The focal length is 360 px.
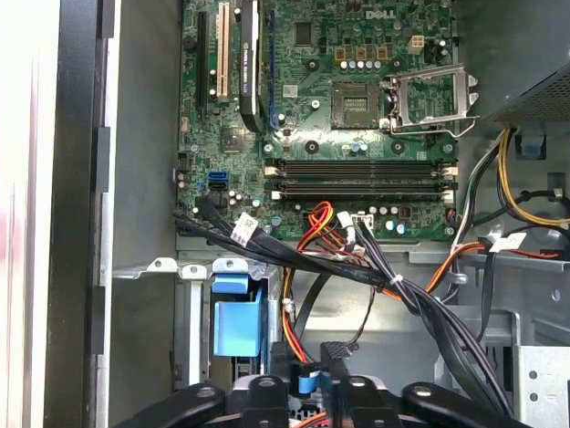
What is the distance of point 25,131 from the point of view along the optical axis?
35.6 cm

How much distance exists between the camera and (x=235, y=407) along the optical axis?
0.330ft

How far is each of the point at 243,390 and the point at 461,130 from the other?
275 millimetres

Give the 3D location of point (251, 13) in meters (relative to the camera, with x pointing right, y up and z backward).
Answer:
(-0.024, 0.145, -0.262)

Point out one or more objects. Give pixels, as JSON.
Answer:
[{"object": "black wire plug", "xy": [307, 370]}]

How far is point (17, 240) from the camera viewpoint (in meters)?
0.351

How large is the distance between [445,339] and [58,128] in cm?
24.0

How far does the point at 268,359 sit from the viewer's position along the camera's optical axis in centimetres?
18.3

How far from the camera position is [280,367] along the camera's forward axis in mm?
151

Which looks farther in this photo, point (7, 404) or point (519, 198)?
point (7, 404)

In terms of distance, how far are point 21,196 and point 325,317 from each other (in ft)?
1.046

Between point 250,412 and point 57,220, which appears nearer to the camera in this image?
point 250,412

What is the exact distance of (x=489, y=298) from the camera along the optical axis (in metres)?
0.237

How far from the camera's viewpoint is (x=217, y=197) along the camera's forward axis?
1.035ft

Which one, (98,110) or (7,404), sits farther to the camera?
(7,404)

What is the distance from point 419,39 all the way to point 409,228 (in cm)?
16.4

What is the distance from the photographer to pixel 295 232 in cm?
31.7

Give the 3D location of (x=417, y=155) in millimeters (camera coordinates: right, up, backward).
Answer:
(116, 51, -317)
